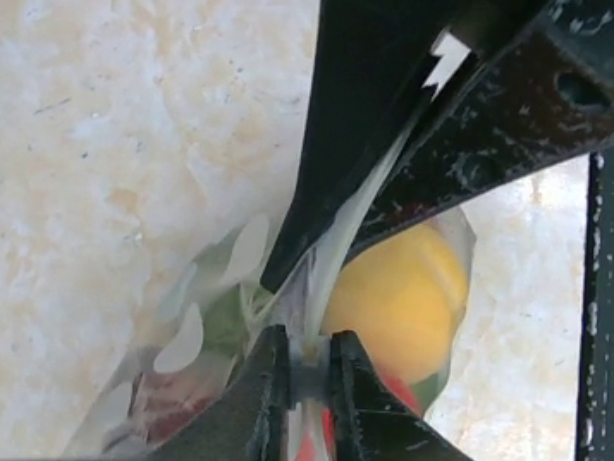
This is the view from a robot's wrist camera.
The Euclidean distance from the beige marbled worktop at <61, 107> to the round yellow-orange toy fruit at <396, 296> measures 292 mm.
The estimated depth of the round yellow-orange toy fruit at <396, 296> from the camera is 215 mm.
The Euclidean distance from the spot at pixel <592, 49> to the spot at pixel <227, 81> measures 360 mm.
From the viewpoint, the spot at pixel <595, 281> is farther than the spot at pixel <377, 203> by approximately 251 mm.
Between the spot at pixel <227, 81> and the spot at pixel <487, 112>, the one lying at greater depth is the spot at pixel <227, 81>.
